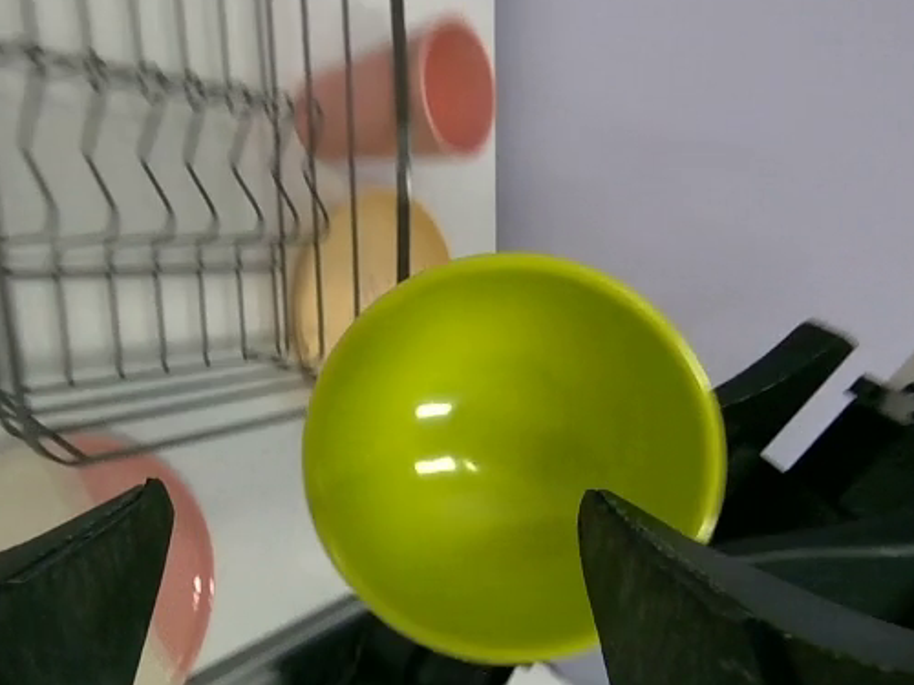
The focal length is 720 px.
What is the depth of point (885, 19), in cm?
56.6
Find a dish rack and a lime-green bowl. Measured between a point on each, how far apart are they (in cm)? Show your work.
Dish rack: at (138, 190), depth ≈ 42.8 cm
Lime-green bowl: at (510, 382), depth ≈ 22.4 cm
Gap across the image ≈ 23.0 cm
Depth gap = 42.8 - 22.4 = 20.4 cm
Total distance = sqrt(gap across the image^2 + depth gap^2) = sqrt(23.0^2 + 20.4^2) = 30.7 cm
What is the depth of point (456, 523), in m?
0.23
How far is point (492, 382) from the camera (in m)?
0.23
